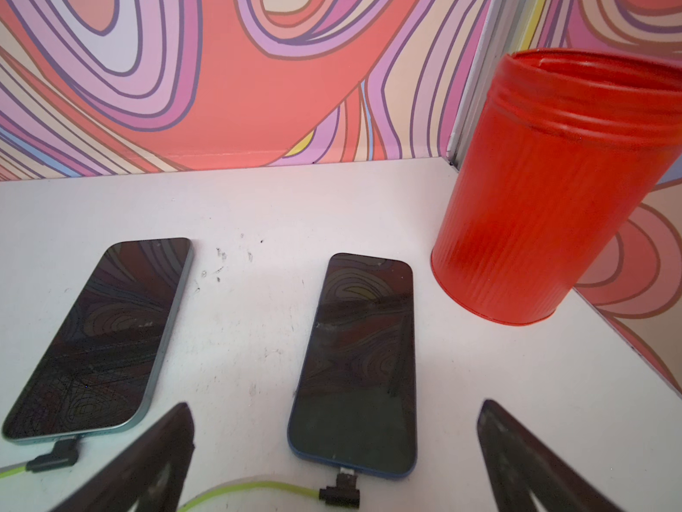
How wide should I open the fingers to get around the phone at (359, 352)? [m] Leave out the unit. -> 0.072
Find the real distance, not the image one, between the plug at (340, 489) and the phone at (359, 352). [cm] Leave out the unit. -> 7.0
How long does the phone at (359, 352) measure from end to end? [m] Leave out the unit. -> 0.149
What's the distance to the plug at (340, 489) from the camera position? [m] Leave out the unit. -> 0.145
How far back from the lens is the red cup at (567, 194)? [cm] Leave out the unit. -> 16.1
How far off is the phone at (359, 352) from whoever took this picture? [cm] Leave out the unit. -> 19.4
